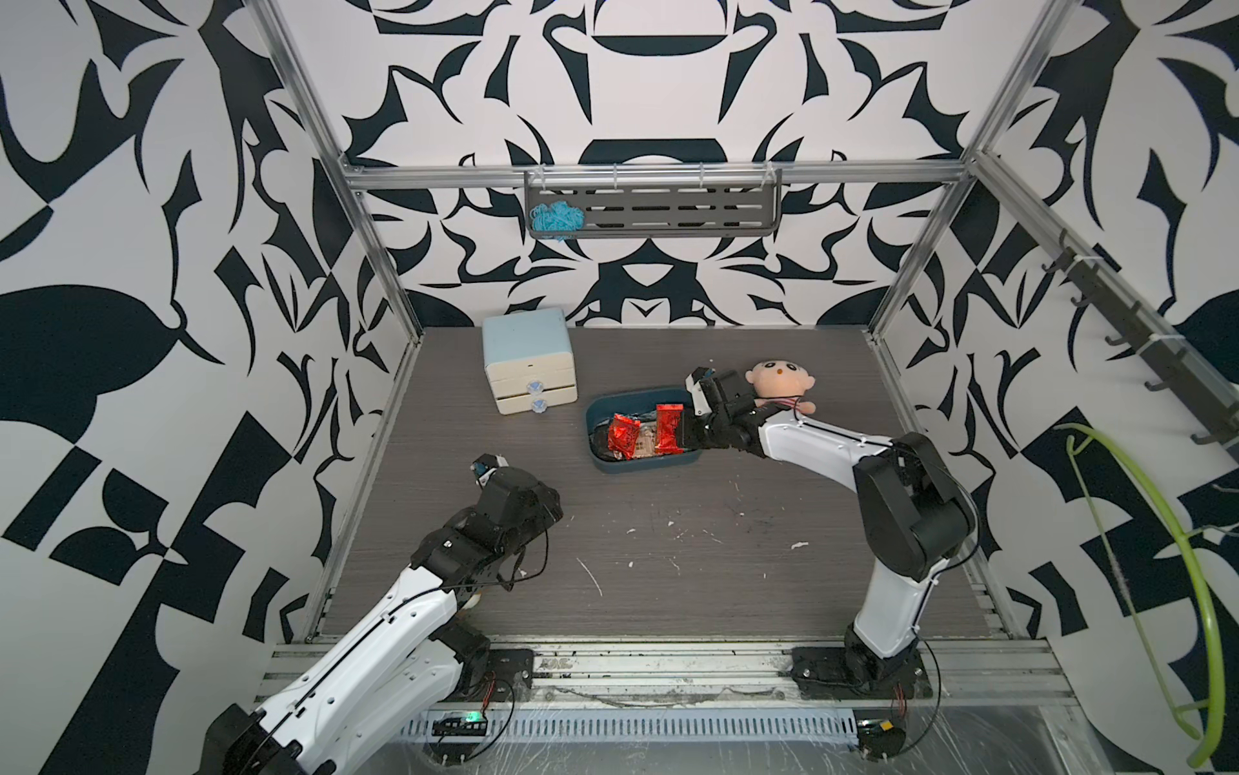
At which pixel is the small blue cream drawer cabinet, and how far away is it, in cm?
(528, 359), 96.7 cm
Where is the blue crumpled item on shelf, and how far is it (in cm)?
(559, 217), 92.0 cm
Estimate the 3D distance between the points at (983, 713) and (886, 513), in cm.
50.7
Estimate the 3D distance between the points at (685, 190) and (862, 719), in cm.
93.1
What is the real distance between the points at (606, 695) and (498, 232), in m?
0.888
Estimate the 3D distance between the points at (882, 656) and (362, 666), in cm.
61.3
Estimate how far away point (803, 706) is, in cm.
72.9
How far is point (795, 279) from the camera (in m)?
1.146
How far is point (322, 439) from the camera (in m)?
0.909
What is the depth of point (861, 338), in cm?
122.8
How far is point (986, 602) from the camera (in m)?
0.842
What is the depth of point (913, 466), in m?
0.546
